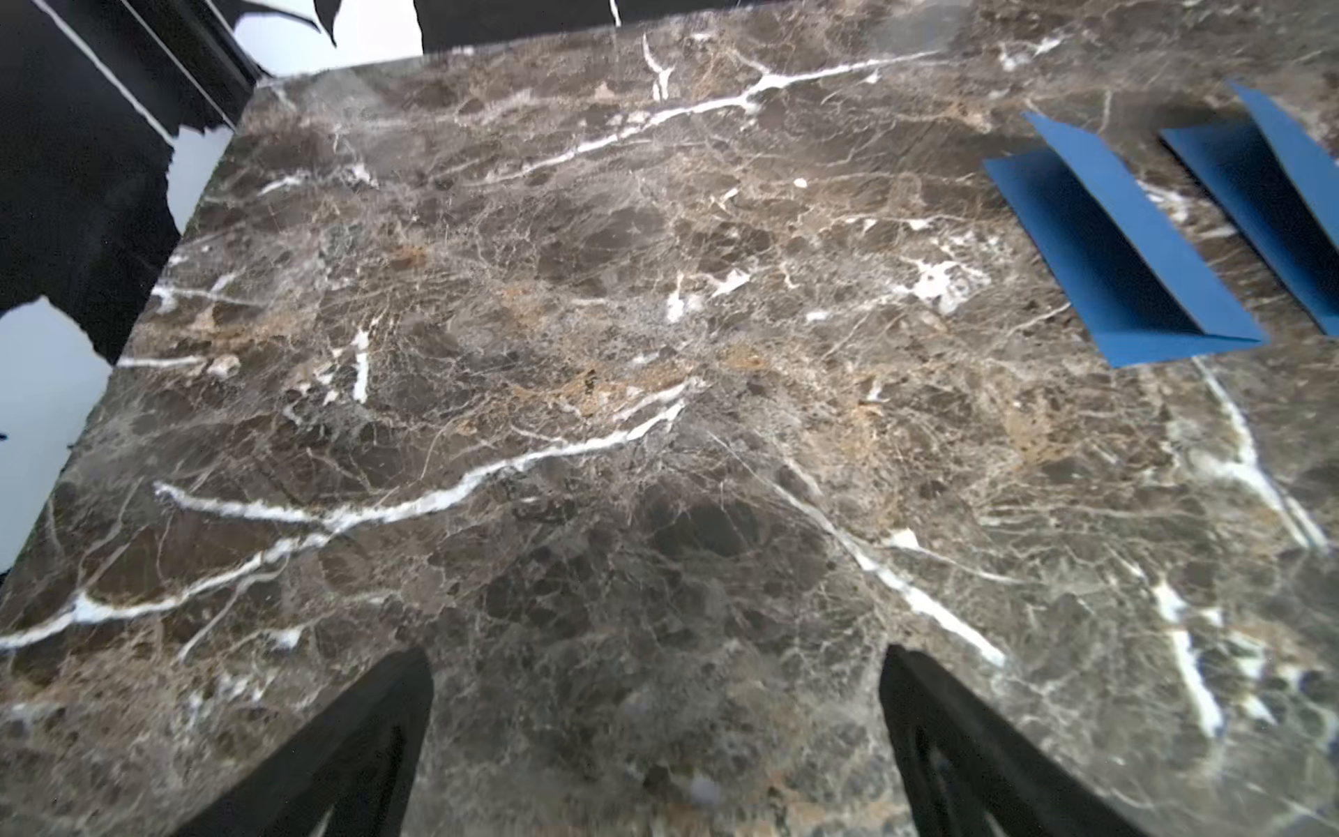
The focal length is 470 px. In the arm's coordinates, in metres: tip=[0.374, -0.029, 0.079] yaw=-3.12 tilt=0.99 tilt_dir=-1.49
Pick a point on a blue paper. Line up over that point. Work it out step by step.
Blue paper: at (1155, 306)
Going straight down, the gripper lands at: (674, 679)
Gap right in the image ≈ 0.200 m
Gap up in the image ≈ 0.123 m
Image right, in the arm's axes = (cos(yaw), sin(yaw)) = (cos(-3.12), sin(-3.12)) = (-1.000, -0.022)
Image up, in the arm's axes = (-sin(yaw), cos(yaw)) = (0.022, -1.000)
Move = gap right × image right + gap up × image up = 0.200 × (-1.000, -0.022) + 0.123 × (0.022, -1.000) = (-0.197, -0.127) m
Target = tip + move = (0.374, -0.029) + (-0.197, -0.127) = (0.177, -0.156) m
Distance to move = √((-0.197)² + (-0.127)²) = 0.234 m
Lined up before the move (within 0.02 m)? 0.234 ≥ 0.02, so no
